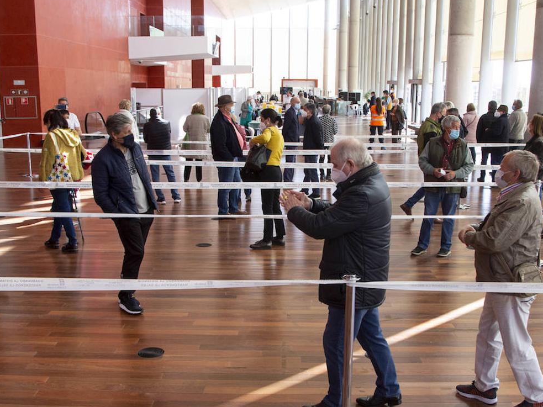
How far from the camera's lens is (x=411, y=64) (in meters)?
32.3

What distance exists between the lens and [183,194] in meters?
10.9

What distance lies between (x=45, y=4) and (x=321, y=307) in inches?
617

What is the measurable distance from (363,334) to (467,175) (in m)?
4.01

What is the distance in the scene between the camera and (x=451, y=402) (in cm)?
363

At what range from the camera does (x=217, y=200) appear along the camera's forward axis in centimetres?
907

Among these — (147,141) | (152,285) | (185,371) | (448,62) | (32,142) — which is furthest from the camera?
(448,62)

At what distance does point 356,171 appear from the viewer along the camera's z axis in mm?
3230

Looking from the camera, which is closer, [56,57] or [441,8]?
[56,57]

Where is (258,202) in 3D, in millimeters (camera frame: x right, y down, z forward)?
(-223, -18, 10138)

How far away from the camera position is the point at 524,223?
3.34m

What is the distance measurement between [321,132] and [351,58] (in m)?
41.3

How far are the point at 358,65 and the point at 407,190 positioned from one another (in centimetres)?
4272

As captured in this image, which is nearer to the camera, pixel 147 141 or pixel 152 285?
pixel 152 285

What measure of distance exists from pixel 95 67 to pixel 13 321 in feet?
60.4

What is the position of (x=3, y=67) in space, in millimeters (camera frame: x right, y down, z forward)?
(-7651, -3889, 17142)

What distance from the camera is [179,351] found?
4.29 m

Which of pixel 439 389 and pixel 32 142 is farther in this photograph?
pixel 32 142

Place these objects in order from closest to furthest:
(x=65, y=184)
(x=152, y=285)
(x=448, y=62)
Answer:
(x=152, y=285)
(x=65, y=184)
(x=448, y=62)

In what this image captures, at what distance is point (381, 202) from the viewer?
10.4 ft

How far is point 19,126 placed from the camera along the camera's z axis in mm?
17488

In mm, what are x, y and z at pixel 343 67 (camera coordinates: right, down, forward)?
(6497, -12208, 54496)

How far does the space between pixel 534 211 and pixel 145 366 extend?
2.62 metres
